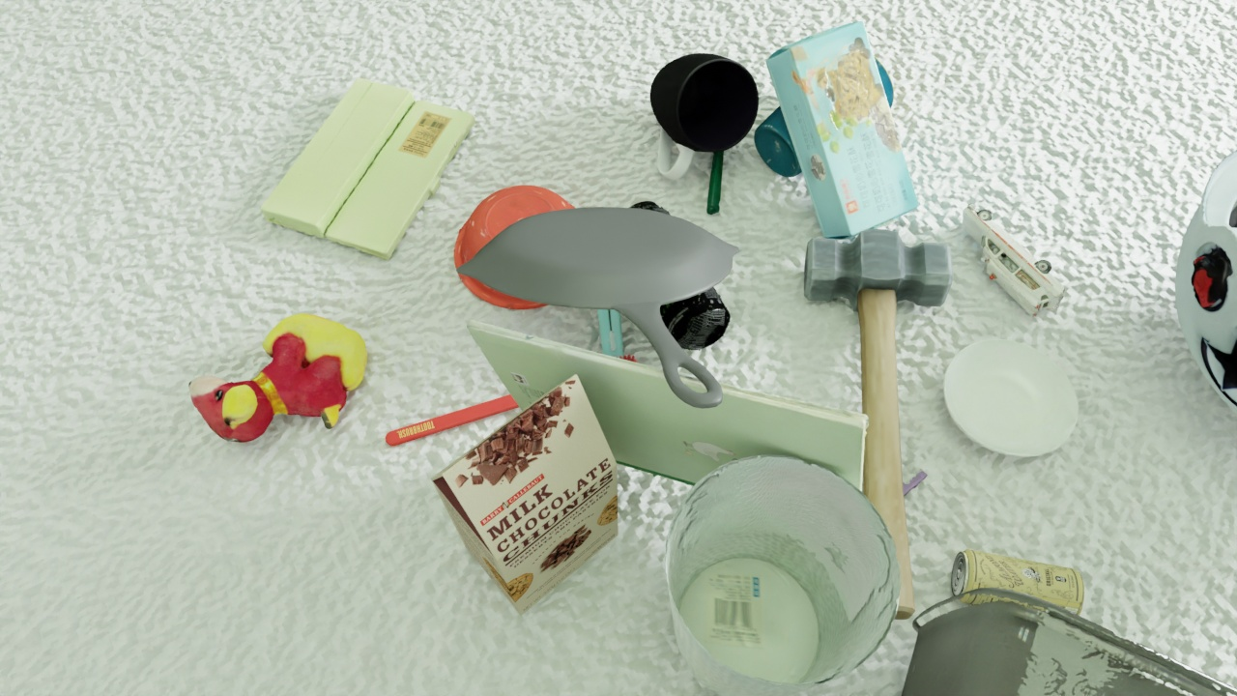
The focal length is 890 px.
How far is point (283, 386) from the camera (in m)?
0.681
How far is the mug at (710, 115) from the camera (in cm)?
83.8
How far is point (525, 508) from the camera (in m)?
0.549
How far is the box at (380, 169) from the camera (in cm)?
85.1
